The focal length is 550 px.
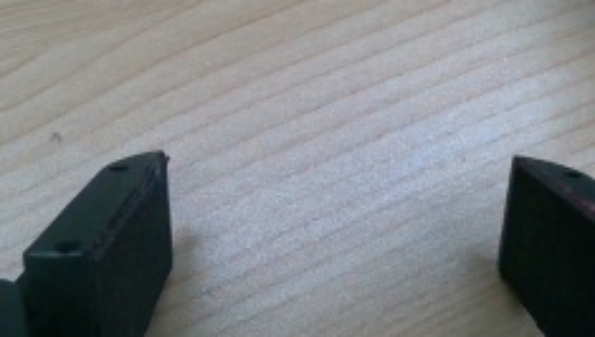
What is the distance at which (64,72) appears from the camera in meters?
0.13

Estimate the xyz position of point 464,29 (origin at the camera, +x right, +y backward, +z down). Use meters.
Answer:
(0.042, -0.140, -0.035)

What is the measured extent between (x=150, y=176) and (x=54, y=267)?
24 mm

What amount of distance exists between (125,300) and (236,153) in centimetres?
5.3

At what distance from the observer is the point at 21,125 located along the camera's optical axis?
0.12m

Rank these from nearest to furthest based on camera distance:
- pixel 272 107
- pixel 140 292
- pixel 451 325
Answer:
1. pixel 140 292
2. pixel 451 325
3. pixel 272 107

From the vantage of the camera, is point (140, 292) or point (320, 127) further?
point (320, 127)

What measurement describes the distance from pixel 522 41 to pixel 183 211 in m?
0.09

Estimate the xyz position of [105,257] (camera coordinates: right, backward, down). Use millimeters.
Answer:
(-23, -66, 11)

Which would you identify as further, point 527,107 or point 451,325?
point 527,107

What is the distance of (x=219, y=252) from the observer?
0.362 feet

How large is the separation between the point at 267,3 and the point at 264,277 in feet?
0.24

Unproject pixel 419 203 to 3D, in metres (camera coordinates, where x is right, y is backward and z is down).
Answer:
(0.026, -0.117, 0.007)

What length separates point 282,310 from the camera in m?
0.10

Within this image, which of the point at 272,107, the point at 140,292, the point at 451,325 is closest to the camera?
the point at 140,292

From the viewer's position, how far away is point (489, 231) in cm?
11.5

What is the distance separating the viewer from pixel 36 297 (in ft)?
0.21

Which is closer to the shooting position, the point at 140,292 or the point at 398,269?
the point at 140,292

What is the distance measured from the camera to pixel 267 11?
140 millimetres

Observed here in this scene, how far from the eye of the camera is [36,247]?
64mm

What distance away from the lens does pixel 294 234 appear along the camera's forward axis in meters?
0.11

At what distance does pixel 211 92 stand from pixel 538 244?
7.7cm

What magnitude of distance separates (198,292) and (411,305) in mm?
41
